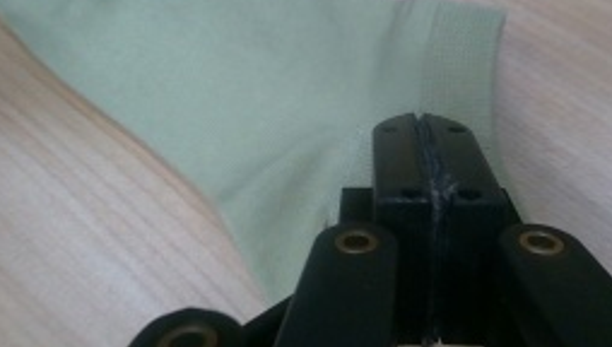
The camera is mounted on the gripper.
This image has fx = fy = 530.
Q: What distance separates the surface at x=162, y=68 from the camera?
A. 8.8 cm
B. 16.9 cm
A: B
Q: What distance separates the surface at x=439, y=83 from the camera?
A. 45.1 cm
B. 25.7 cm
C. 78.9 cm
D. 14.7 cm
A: D
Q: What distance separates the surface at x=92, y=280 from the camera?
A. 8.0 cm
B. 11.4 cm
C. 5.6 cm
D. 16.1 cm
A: D
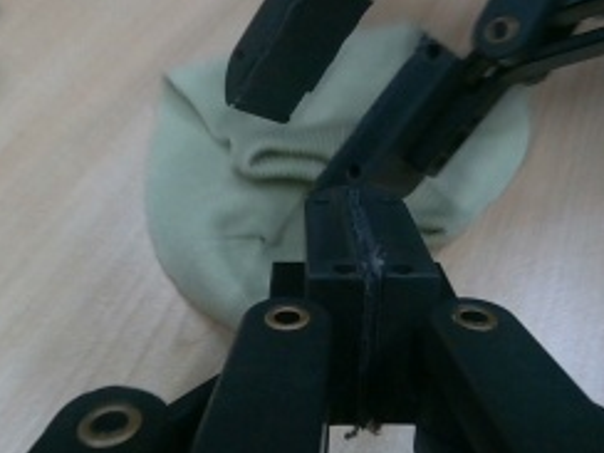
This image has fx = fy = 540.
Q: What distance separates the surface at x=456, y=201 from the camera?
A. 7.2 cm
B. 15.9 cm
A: B
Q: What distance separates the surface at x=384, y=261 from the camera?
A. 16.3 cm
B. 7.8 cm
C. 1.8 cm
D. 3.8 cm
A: B
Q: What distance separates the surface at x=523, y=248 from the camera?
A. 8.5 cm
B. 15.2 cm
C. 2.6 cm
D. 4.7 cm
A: B
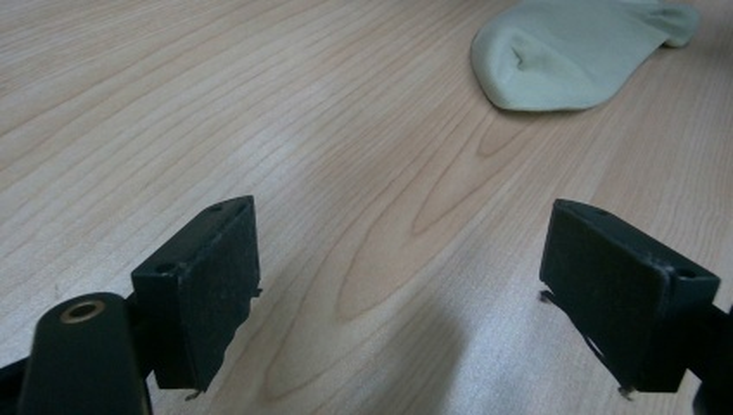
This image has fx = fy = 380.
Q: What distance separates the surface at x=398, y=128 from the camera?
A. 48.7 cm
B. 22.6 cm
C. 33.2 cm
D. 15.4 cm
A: D
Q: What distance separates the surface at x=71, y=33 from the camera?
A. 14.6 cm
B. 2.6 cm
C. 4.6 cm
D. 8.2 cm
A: A
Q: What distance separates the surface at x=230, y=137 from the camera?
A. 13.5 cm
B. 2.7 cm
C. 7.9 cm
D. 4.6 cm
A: A
